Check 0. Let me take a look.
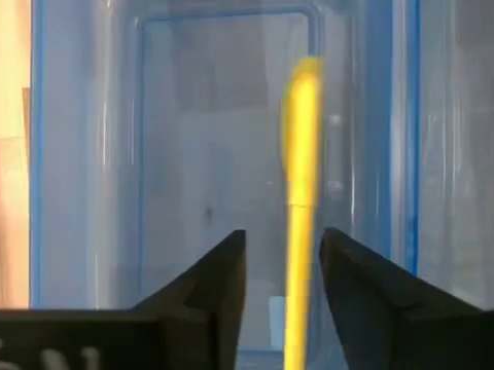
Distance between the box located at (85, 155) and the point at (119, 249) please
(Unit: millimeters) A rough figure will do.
~51mm
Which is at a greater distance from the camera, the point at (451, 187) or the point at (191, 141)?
the point at (191, 141)
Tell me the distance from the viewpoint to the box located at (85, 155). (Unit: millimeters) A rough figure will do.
~173mm
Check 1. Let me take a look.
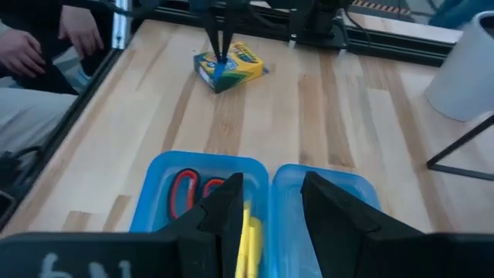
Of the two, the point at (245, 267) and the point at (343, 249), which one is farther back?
the point at (245, 267)
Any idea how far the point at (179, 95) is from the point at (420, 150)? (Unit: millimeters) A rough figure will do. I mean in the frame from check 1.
~393mm
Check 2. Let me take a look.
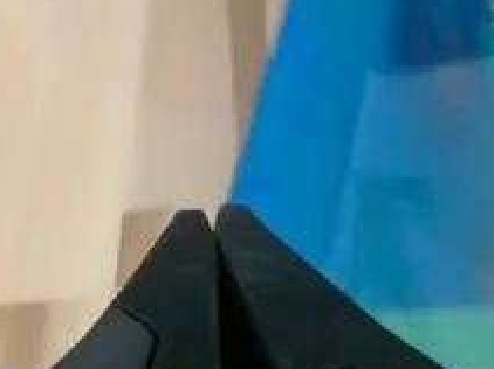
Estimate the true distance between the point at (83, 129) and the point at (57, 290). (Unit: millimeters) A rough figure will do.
~58mm
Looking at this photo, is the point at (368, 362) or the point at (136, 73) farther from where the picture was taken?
the point at (136, 73)
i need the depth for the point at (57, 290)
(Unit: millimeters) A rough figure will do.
~218mm
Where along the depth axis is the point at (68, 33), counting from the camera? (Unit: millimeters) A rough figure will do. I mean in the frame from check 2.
~276mm
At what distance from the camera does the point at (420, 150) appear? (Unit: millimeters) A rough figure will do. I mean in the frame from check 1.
~394mm
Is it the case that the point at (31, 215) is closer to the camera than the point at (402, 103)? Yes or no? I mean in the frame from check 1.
yes
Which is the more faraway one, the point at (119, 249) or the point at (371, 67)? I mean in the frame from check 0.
the point at (119, 249)
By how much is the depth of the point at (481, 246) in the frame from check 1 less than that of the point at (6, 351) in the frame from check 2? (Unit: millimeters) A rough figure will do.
176mm
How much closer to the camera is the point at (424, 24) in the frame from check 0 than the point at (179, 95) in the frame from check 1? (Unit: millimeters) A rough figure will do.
260mm
